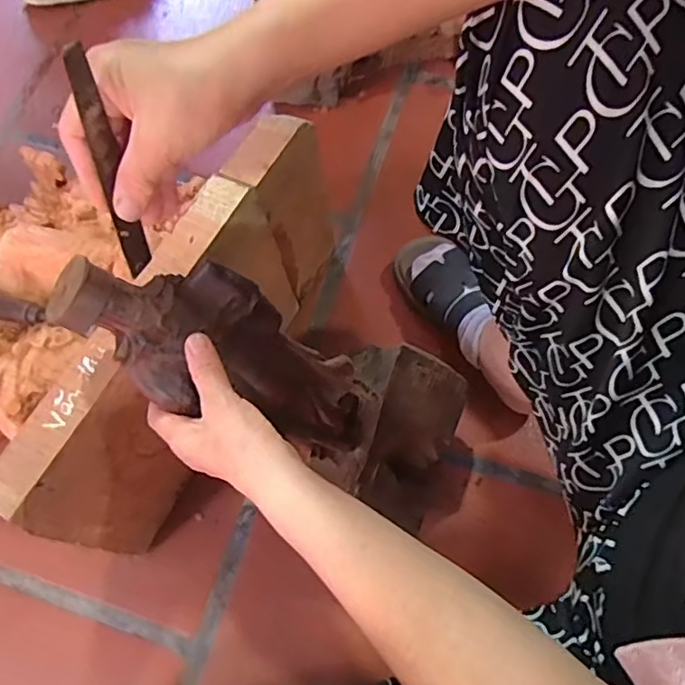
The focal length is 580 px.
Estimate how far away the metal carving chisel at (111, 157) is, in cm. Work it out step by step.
Endpoints: (70, 43), (144, 269)
Actual span ≈ 13.3 cm
Span in the image = sqrt((144 - 70)^2 + (269 - 43)^2) = 238 px
Depth = focal length * actual span / span in the image = 580 * 13.3 / 238 = 32.4 cm
